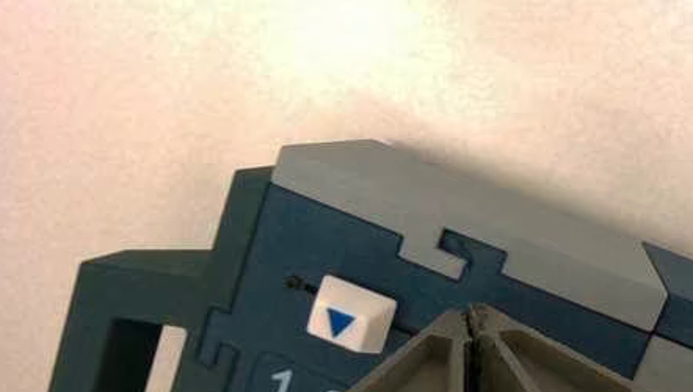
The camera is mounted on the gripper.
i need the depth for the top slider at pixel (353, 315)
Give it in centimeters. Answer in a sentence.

In this image, the depth of the top slider at pixel (353, 315) is roughly 15.8 centimeters.

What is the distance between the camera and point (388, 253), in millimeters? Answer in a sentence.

In this image, the depth of point (388, 253) is roughly 165 millimeters.

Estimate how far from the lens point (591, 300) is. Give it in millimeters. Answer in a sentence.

The camera sees point (591, 300) at a depth of 149 millimeters.

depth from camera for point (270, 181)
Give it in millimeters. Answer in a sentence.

From where the picture was taken, point (270, 181) is about 174 millimeters away.

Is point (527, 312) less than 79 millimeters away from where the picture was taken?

No

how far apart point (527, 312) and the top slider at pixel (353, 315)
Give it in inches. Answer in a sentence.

Going straight from point (527, 312) to the top slider at pixel (353, 315) covers 1.6 inches.

